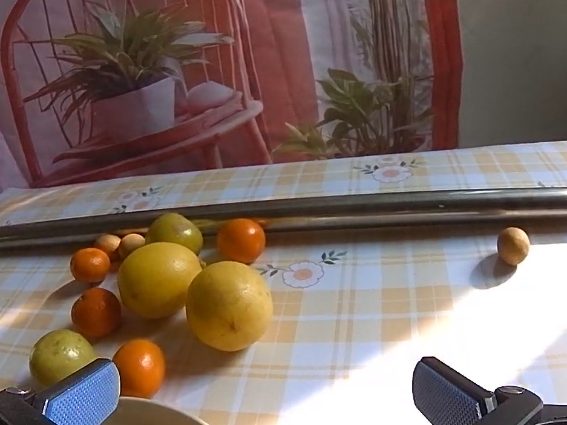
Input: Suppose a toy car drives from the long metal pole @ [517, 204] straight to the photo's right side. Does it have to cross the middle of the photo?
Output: no
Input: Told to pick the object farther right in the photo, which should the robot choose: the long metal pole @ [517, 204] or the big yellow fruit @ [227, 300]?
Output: the long metal pole
